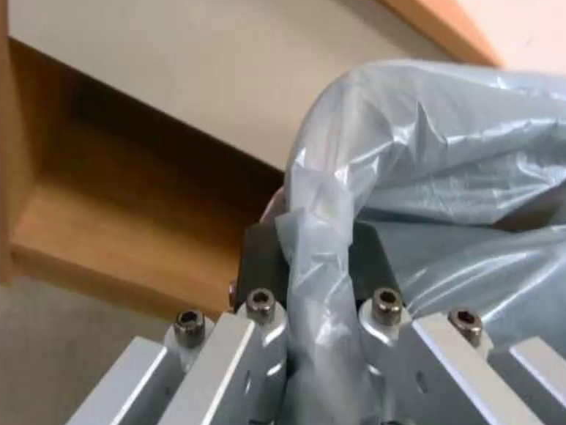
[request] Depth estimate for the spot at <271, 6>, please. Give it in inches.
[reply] 10.4 in
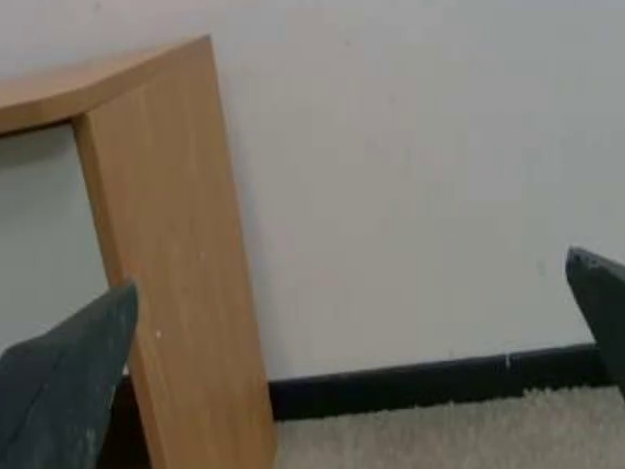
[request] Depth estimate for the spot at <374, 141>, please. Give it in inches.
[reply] 28.4 in
